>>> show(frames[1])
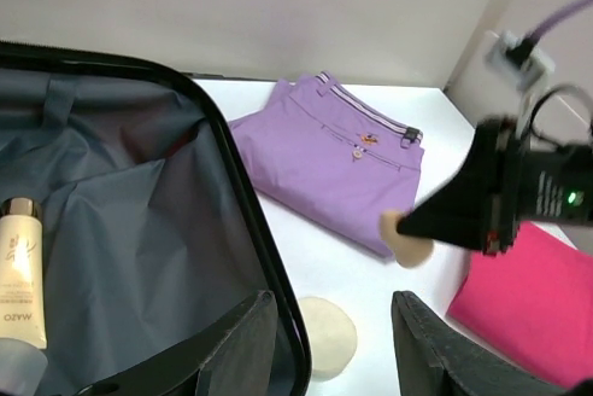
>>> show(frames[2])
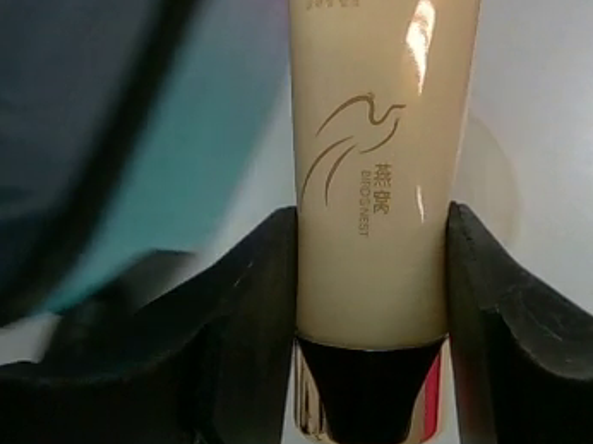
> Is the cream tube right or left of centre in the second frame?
Right
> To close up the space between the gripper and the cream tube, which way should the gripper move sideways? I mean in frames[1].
Left
